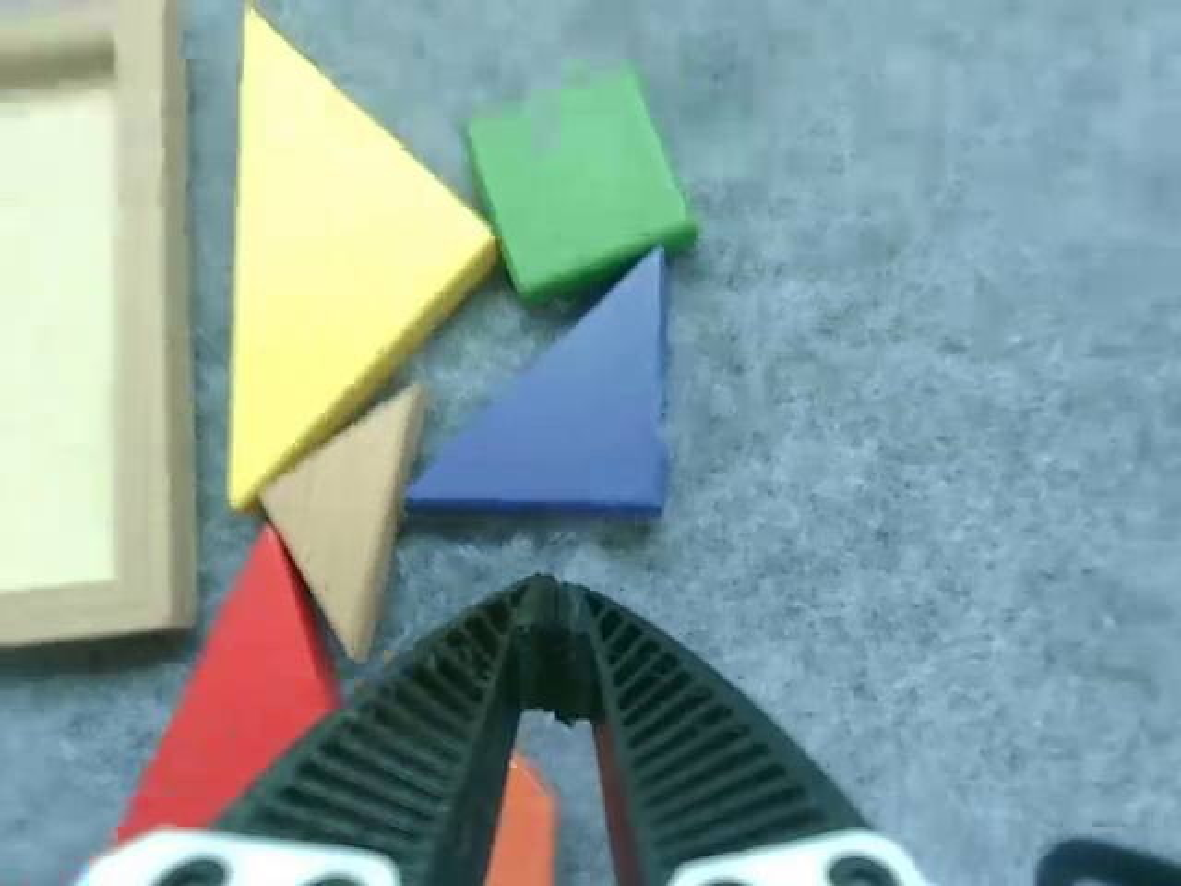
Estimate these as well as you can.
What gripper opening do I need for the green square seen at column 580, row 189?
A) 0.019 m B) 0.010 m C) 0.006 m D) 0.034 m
D) 0.034 m
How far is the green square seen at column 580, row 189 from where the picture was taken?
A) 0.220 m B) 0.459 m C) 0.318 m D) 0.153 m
D) 0.153 m
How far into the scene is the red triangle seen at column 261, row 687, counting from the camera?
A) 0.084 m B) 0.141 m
B) 0.141 m
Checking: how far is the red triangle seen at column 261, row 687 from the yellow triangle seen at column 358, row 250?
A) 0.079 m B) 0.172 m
A) 0.079 m
